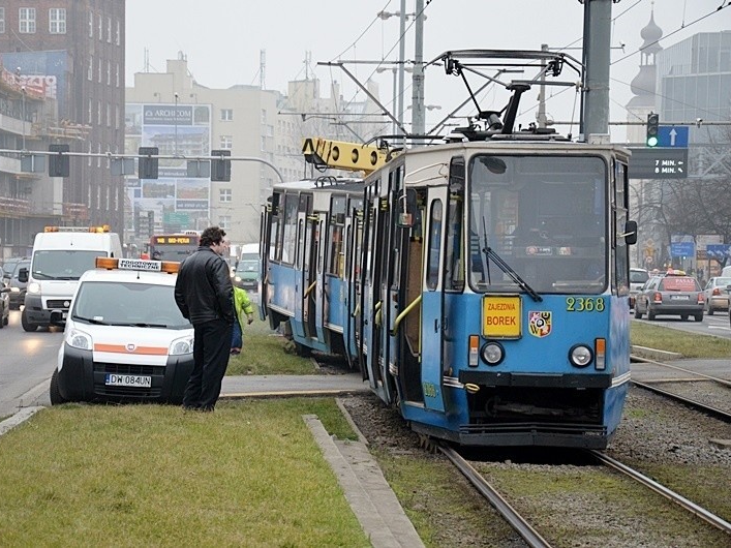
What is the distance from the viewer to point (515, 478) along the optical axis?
11.8 metres

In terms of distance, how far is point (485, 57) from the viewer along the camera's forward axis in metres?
17.2

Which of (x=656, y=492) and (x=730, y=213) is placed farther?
(x=730, y=213)

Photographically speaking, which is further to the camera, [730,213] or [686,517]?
[730,213]

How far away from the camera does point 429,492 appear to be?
11162 mm

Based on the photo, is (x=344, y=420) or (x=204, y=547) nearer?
(x=204, y=547)

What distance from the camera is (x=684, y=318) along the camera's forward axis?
165 feet

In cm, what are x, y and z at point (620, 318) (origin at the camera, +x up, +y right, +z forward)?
(-41, 231, 1313)

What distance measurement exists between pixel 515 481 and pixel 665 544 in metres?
2.78

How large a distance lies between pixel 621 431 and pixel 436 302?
3.43 m

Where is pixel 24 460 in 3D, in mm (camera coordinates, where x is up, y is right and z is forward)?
(-1381, -2525, 10678)

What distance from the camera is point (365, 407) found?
17454 mm

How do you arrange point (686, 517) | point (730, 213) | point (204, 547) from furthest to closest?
1. point (730, 213)
2. point (686, 517)
3. point (204, 547)

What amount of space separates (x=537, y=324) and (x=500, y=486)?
5.81 ft

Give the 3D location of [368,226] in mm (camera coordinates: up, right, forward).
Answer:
(552, 36, 16970)

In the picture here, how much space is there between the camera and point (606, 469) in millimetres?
12366

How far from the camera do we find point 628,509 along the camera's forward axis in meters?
10.2

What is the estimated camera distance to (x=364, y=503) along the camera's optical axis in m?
9.59

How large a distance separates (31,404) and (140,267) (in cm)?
239

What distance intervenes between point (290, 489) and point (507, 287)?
3.60m

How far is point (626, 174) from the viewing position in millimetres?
13424

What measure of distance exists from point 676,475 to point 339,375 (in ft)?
33.5

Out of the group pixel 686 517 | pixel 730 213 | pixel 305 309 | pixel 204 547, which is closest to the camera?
pixel 204 547
